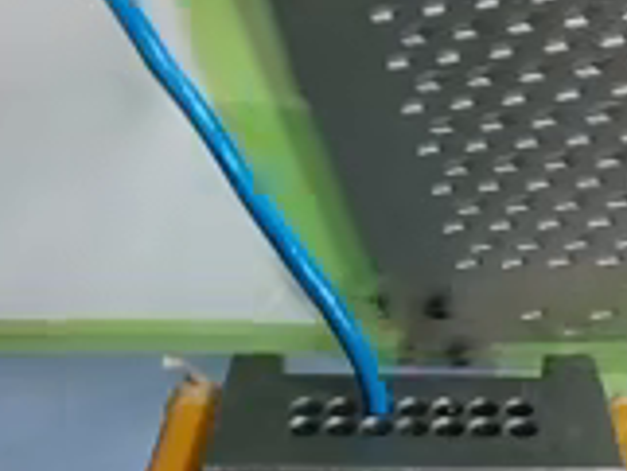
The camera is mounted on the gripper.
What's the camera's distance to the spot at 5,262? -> 0.615 meters.
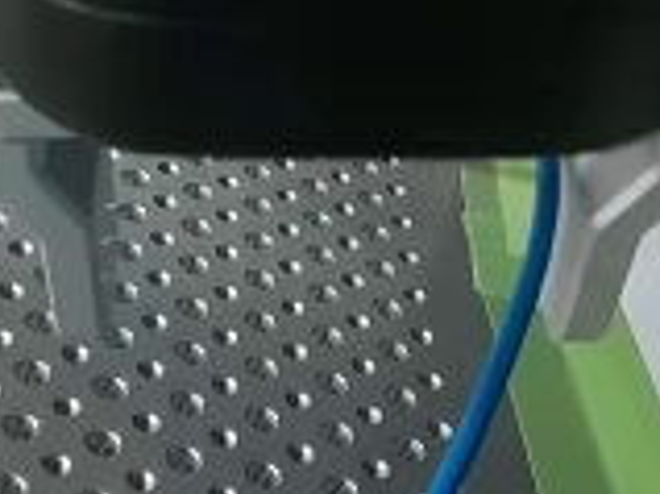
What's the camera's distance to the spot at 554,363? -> 0.384 meters.
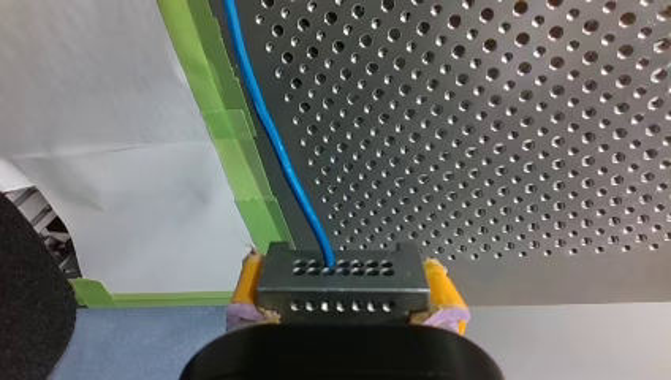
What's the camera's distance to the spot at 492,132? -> 0.354 meters.
